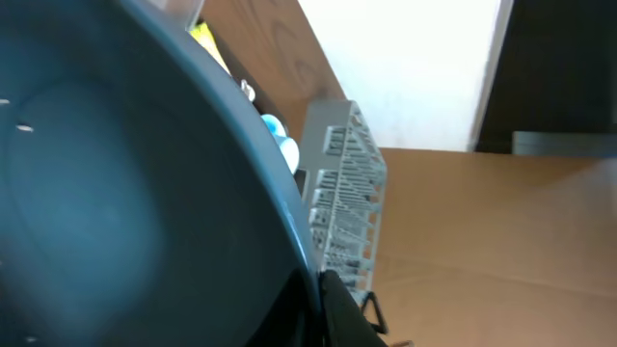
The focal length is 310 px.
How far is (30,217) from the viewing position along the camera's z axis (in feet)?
0.464

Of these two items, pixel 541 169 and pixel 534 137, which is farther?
pixel 541 169

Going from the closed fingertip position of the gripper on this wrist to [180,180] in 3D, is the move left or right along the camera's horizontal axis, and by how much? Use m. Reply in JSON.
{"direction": "left", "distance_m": 0.051}

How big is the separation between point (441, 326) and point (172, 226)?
1.077 m

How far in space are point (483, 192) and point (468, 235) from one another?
0.158 meters

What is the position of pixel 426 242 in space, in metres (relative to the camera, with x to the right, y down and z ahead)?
(0.398, 0.235, 1.076)

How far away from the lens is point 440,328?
0.987 meters

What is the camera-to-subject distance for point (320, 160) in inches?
25.18

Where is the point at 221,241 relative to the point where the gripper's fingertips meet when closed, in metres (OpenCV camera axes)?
(-0.036, -0.006, 0.033)

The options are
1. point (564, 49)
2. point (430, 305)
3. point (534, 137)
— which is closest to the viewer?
point (564, 49)

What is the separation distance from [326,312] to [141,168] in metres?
0.100

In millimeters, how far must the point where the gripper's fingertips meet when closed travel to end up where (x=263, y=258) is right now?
30

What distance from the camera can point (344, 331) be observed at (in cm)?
6.0

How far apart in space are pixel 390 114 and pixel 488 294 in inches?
25.20

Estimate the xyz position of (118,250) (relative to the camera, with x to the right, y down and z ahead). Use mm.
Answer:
(-90, 35, 145)

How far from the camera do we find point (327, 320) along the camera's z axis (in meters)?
0.065

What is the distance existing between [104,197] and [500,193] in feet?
3.808

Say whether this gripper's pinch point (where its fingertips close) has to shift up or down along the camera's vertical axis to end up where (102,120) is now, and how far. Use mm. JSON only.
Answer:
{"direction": "up", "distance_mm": 55}

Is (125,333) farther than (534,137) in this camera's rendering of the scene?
No

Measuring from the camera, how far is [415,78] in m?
0.743

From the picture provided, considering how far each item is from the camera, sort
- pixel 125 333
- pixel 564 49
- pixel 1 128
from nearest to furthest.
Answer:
pixel 1 128
pixel 125 333
pixel 564 49

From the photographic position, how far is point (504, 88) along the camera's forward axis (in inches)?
28.40

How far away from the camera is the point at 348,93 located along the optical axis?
0.864 metres

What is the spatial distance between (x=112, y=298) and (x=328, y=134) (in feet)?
1.761

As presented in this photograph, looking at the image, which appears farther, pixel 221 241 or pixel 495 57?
pixel 495 57

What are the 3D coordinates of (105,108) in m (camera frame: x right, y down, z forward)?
(-0.080, -0.026, 0.121)

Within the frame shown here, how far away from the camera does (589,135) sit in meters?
0.841
